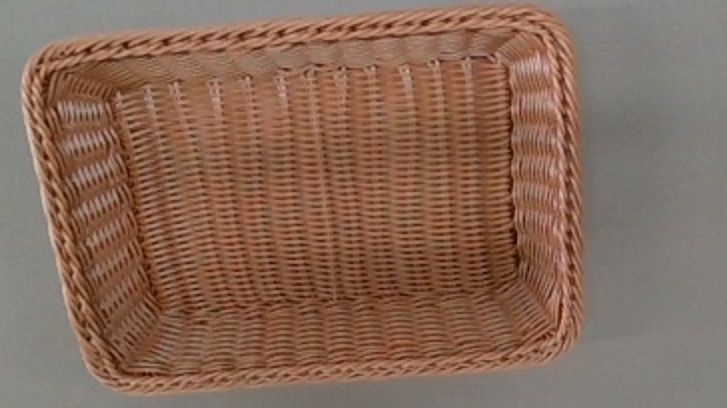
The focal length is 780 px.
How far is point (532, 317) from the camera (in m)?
0.54
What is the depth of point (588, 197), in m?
0.56
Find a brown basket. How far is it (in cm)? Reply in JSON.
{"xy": [332, 199], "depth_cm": 55.4}
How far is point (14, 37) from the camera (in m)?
0.52
